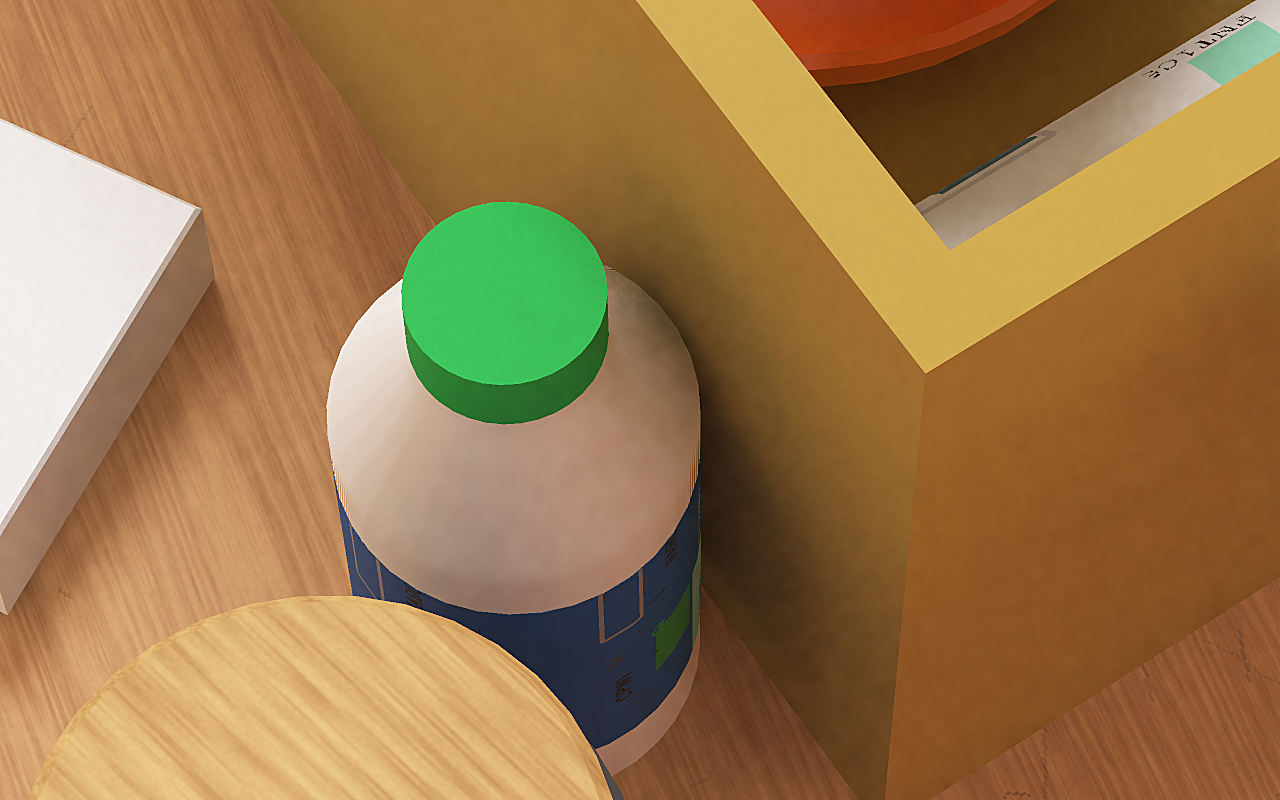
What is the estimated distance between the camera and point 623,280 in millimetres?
738

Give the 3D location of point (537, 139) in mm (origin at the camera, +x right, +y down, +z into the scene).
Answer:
(-16, -41, 755)

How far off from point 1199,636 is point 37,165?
214mm

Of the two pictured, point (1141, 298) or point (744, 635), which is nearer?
point (1141, 298)

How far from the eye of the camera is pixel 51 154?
0.824m

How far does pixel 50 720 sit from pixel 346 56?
128mm

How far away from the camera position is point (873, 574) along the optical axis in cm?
71.8

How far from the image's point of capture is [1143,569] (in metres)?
0.767

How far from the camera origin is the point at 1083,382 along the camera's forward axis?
2.237 feet

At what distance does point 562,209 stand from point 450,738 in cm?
13.5

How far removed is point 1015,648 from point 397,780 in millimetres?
143

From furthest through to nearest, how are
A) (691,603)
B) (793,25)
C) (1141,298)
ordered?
1. (793,25)
2. (691,603)
3. (1141,298)

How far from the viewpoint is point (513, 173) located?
780 mm

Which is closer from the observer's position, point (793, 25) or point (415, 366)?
point (415, 366)

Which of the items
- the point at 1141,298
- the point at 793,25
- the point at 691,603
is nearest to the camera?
the point at 1141,298

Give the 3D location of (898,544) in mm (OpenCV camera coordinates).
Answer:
(38, 21, 697)

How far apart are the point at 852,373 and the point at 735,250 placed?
0.100ft

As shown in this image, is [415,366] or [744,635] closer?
[415,366]

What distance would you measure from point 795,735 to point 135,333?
0.429ft

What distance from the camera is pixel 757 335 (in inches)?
27.73

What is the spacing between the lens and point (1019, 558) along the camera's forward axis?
72.7cm

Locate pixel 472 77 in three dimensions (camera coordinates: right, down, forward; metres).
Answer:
(-0.027, -0.052, 0.770)

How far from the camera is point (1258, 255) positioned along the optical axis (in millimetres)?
683
